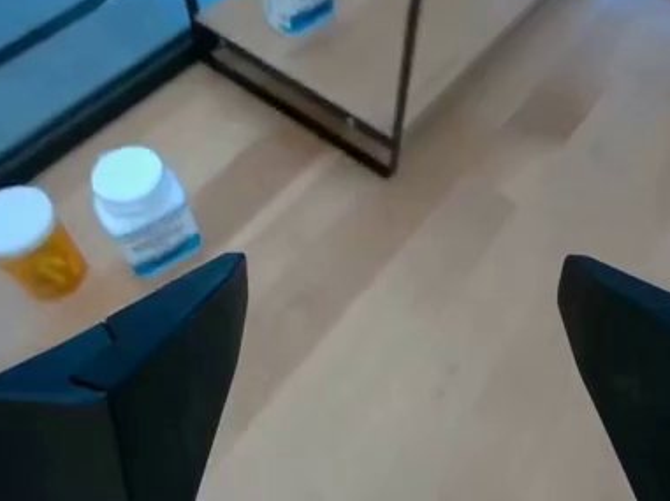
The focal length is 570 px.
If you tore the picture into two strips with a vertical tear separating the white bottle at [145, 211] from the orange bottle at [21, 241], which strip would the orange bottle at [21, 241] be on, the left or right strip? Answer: left
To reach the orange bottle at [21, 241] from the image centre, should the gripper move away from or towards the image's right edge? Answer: away from
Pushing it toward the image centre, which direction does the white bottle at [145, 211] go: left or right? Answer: right
